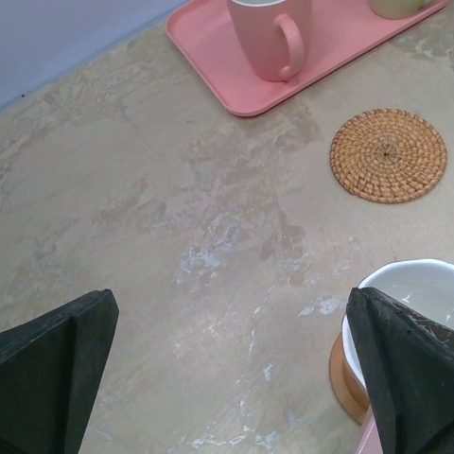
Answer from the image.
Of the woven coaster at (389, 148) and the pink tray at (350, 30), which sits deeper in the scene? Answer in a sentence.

Between the woven coaster at (389, 148) and the pink tray at (350, 30), the greater distance from the camera belongs to the pink tray.

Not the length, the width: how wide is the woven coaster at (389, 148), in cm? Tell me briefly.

The woven coaster at (389, 148) measures 10.6 centimetres across.

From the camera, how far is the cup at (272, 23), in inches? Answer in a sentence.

The distance from the camera to the cup at (272, 23) is 14.6 inches.

